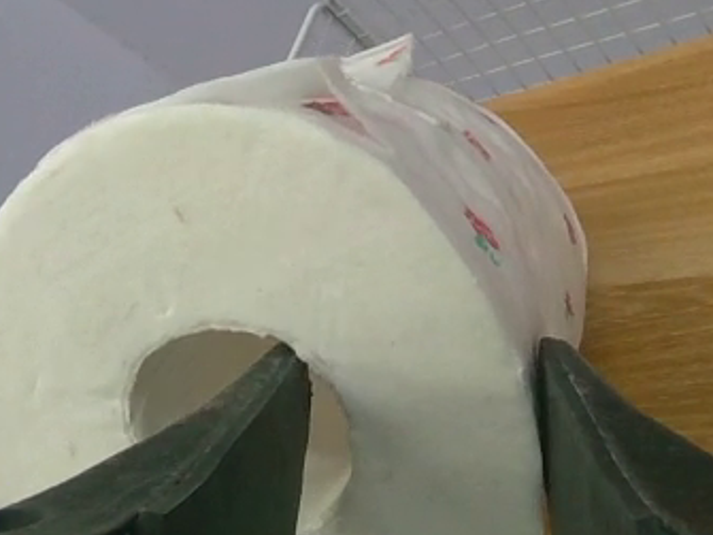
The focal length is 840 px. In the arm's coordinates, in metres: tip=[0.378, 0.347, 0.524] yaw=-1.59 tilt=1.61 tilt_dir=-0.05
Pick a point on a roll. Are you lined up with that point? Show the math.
Roll: pixel (337, 209)
Going straight down, the gripper lands at: (420, 362)
Offset right in the picture ≈ 0.006 m (measured parallel to the ground, though from here the point appears left of the landing spot)
Offset up in the picture ≈ 0.011 m
Picture right, in the arm's axes = (cos(yaw), sin(yaw)) = (cos(-1.59), sin(-1.59)) = (-0.019, -1.000)
Picture up, in the arm's axes = (-sin(yaw), cos(yaw)) = (1.000, -0.019)
Move = offset right × picture right + offset up × picture up = 0.006 × (-0.019, -1.000) + 0.011 × (1.000, -0.019) = (0.011, -0.006) m
Goal = tip + move = (0.378, 0.347) + (0.011, -0.006) = (0.389, 0.341) m
Length of the move = √(0.011² + (-0.006)²) = 0.013 m
Lined up (within 0.02 m)? 0.013 < 0.02, so yes
